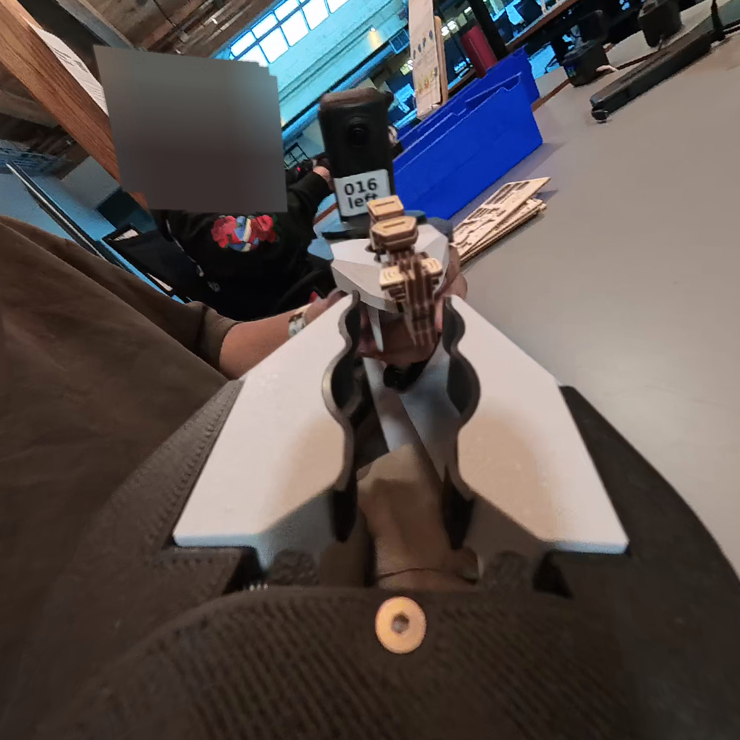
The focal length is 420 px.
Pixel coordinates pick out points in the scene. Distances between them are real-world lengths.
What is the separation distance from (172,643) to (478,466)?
0.049m

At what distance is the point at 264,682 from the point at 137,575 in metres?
0.026

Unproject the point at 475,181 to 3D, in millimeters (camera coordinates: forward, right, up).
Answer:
(594, 163, 286)

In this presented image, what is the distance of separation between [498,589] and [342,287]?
0.577ft

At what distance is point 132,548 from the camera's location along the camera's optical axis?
0.221 ft

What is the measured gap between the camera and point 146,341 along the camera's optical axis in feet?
1.128

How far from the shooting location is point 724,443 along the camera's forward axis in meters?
0.154

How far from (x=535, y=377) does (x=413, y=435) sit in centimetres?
20.7

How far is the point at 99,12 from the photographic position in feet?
13.673

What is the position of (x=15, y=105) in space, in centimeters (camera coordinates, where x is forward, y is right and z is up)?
(411.6, -334.6, 256.8)

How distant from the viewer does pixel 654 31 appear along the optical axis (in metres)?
0.567

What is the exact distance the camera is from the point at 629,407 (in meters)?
0.192

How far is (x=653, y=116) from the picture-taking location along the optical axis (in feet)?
1.336

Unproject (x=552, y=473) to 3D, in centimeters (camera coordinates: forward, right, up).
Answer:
(7.2, 3.2, -1.8)

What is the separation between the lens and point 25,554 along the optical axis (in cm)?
20.8

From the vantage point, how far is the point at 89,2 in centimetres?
399.8
